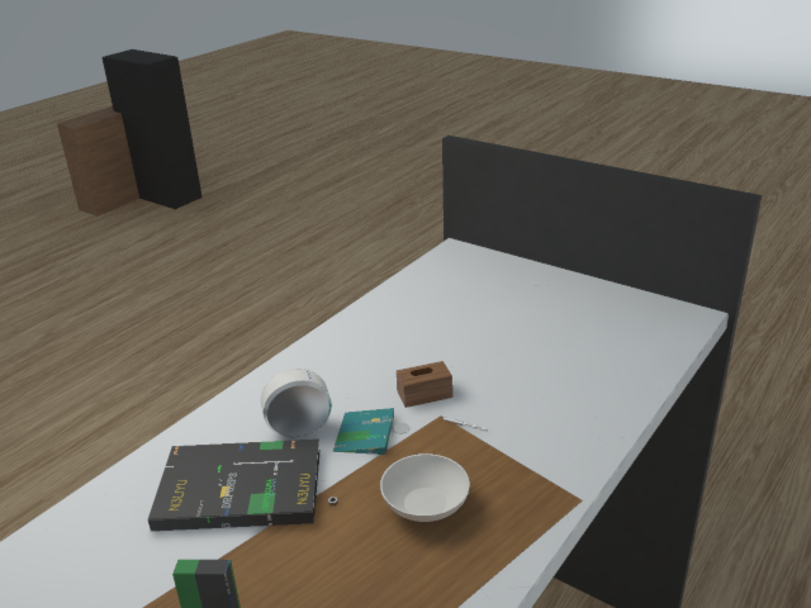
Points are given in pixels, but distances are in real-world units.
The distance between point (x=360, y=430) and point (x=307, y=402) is 8 cm.
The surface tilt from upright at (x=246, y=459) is 90 degrees.
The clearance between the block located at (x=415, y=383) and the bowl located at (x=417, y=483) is 13 cm.
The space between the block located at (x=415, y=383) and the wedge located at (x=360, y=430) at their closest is 2 cm.
